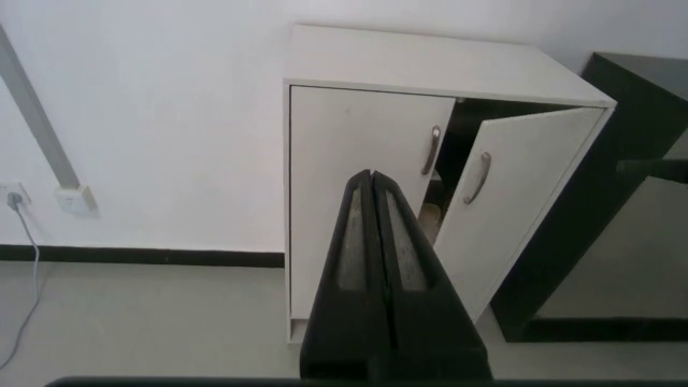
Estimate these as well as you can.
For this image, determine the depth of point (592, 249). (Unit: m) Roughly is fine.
About 0.73 metres from the camera.
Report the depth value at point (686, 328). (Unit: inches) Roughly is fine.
45 inches or so.
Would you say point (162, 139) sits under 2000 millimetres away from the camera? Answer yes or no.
yes
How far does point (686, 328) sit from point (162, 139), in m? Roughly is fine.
Around 1.66 metres, point to point.
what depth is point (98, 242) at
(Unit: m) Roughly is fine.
That's 1.01 metres.
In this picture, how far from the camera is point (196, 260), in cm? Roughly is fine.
Estimated at 107 centimetres.
